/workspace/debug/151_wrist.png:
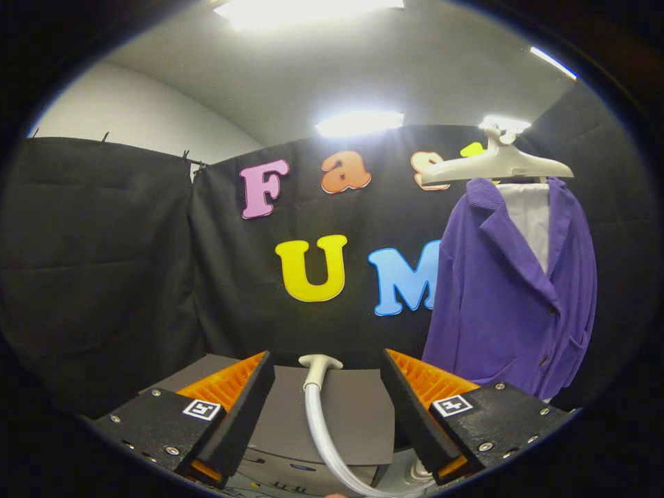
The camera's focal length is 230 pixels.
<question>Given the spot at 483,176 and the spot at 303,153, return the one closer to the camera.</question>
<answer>the spot at 483,176</answer>
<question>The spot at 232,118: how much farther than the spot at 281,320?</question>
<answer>48.5 inches</answer>
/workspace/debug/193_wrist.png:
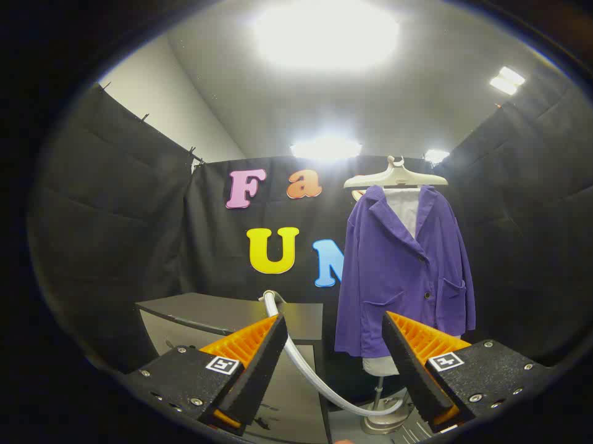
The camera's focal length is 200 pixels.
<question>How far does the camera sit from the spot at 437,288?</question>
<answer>17.0 inches</answer>
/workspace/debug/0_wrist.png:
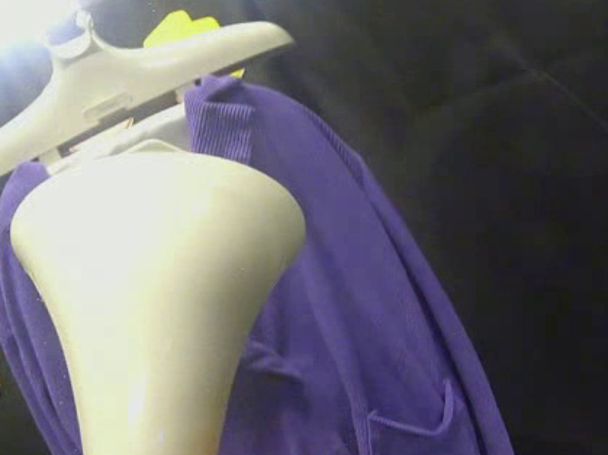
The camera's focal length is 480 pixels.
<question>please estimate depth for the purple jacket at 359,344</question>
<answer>14.9 inches</answer>
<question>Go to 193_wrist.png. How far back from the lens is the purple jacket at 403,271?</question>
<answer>19.5 inches</answer>
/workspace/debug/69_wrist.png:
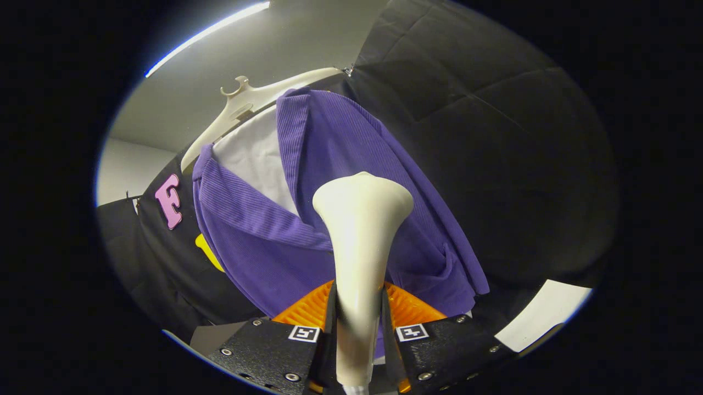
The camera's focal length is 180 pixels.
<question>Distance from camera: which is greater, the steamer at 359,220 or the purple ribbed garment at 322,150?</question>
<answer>the purple ribbed garment</answer>
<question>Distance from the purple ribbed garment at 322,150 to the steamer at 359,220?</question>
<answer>5.1 inches</answer>
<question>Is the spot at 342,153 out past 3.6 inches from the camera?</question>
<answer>yes</answer>
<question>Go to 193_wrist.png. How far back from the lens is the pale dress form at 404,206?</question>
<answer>22.7 inches</answer>
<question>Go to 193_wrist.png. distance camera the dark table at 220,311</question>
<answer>20.2 inches</answer>
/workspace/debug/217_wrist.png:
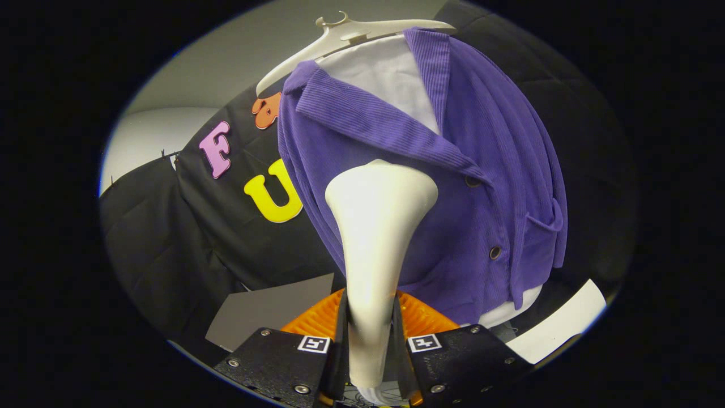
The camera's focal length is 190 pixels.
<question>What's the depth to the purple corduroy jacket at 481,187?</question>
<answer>7.3 inches</answer>
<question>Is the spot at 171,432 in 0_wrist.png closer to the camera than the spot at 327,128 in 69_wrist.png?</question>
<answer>yes</answer>
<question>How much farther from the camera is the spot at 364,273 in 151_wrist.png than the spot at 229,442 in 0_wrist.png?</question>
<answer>21.3 inches</answer>
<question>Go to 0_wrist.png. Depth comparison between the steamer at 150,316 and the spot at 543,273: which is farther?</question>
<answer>the spot at 543,273</answer>
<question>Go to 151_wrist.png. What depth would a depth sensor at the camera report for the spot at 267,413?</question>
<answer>11.9 inches</answer>
